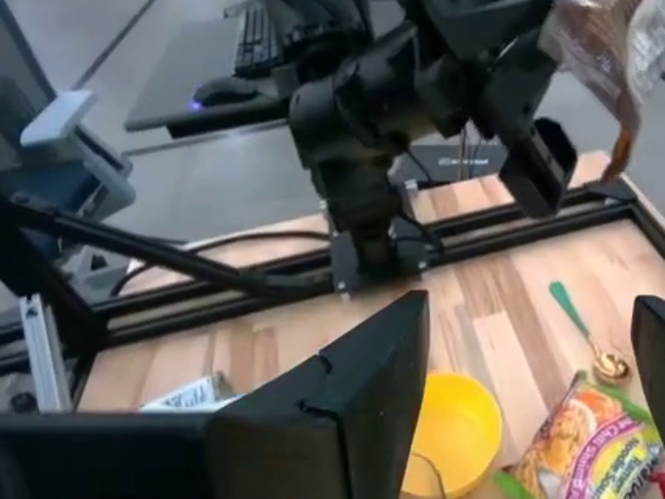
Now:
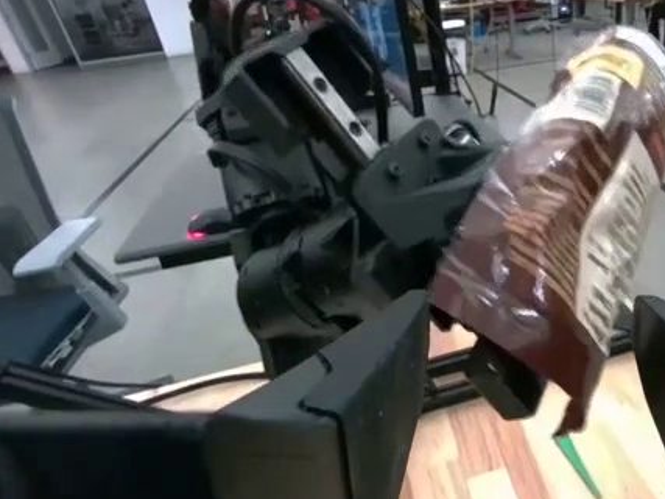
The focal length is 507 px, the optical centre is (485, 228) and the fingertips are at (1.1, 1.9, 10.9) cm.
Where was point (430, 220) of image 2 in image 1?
[489, 34]
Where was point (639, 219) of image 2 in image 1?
out of view
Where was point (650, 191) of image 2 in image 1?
out of view
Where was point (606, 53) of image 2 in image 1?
out of view
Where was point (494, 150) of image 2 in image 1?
out of view
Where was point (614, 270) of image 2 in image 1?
[648, 61]
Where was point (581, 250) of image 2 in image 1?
[628, 39]
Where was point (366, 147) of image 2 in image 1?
out of view
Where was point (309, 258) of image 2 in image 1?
[368, 77]
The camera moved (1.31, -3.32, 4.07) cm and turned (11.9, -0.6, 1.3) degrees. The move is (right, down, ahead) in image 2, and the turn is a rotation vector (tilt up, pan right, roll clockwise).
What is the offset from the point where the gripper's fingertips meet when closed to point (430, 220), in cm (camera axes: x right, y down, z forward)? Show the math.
In image 1: (489, 34)
Lens distortion: small
With the camera's turn undone = (489, 34) rotated by (-11.9, 0.6, -1.3) degrees = (491, 147)
Disparity in y = 147 - 220 = -73 px
Pixels from centre = 147 - 228 = -81 px
Depth = (focal length × move down - pixels from centre × move ahead) / disparity = (507 × (-3.32) - (-81) × 4.07) / (-73) = (-1683.24 - (-329.67)) / (-73) = -1353.57 / (-73) = 18.5 cm
Right of the camera = (x - centre x) × depth / focal length = (430 - 485) × 18.5 / 507 = -2.0 cm
Down from the camera = (y - centre y) × depth / focal length = (220 - 228) × 18.5 / 507 = -0.3 cm
Offset = (right, down, depth) - fingertips = (-2.0, -0.3, 18.5) - (1.1, 1.9, 10.9) = (-3.1, -2.2, 7.6) cm
Between the fingers? no
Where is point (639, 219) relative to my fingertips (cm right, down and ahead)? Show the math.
In image 1: out of view, so can't triangulate
Depth ≈ 13.8 cm
Right of the camera = (x - centre x) × depth / focal length = (639 - 485) × 13.8 / 507 = 4.2 cm
Down from the camera = (y - centre y) × depth / focal length = (219 - 228) × 13.8 / 507 = -0.2 cm
Offset = (right, down, depth) - fingertips = (4.2, -0.2, 13.8) - (1.1, 1.9, 10.9) = (3.1, -2.1, 2.9) cm
Between the fingers? no
